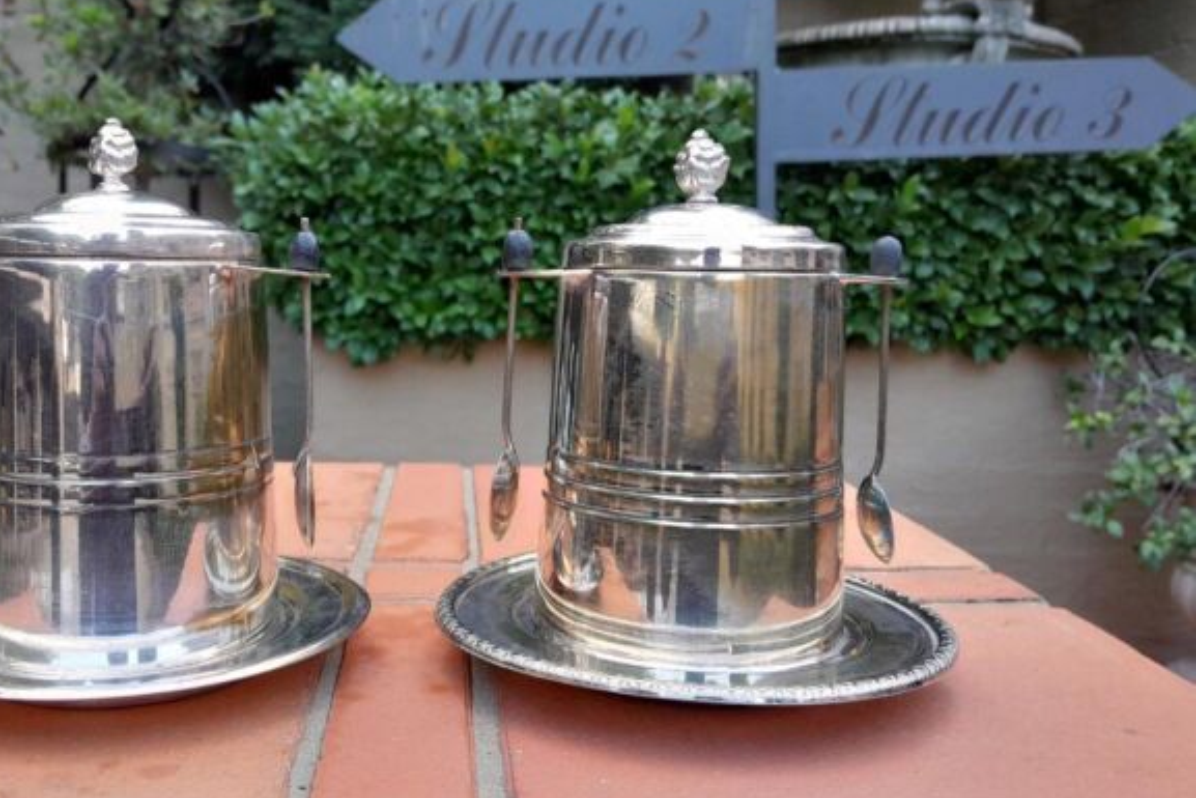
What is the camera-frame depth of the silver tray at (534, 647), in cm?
82.9
